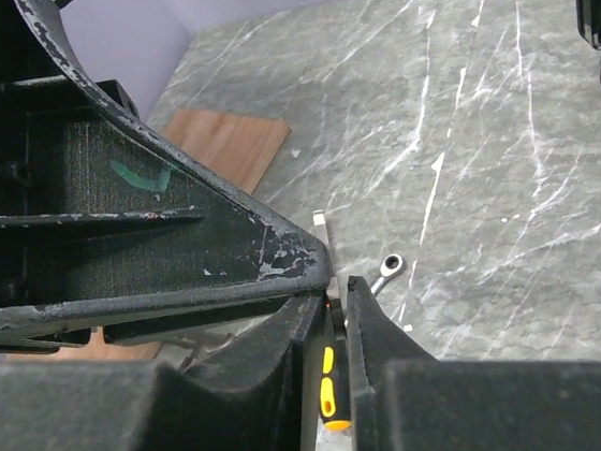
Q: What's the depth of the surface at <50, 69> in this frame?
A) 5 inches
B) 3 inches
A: A
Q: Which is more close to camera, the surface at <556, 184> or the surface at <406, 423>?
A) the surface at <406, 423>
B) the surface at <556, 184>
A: A
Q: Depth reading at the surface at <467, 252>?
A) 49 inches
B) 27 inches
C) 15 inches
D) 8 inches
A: C
